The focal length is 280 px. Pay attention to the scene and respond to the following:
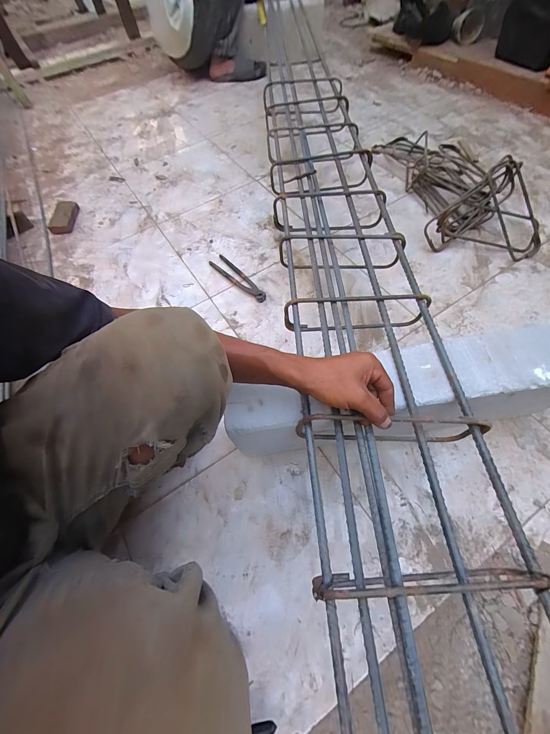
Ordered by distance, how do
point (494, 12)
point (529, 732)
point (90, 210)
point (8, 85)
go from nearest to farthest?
point (529, 732), point (90, 210), point (8, 85), point (494, 12)

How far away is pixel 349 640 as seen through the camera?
1.426ft

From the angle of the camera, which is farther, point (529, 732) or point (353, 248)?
point (353, 248)

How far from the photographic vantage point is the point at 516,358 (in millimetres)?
422

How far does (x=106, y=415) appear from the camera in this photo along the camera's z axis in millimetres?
210

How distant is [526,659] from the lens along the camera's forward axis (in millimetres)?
417

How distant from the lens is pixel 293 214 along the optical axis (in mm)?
902

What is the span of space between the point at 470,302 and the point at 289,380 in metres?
0.65

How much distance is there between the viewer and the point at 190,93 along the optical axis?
3.920 ft

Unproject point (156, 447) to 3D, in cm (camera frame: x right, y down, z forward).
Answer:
(-9.0, 6.1, 21.1)

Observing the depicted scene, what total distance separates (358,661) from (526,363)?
51.8cm

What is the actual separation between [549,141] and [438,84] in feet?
2.29

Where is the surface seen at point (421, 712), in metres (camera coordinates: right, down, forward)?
(0.130, 0.305, 0.246)

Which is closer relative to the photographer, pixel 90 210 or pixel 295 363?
pixel 295 363

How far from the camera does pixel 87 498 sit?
25.6cm

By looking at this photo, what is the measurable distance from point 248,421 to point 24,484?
24.2 cm

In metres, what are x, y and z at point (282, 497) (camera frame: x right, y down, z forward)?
(0.015, 0.250, 0.534)

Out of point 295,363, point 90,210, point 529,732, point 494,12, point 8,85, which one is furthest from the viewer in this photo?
point 494,12

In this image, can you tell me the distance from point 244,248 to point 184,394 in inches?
29.43

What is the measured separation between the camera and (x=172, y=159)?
104.3cm

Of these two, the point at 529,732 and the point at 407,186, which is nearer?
the point at 529,732

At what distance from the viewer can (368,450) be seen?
1.187 feet

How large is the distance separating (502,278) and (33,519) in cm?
104.6
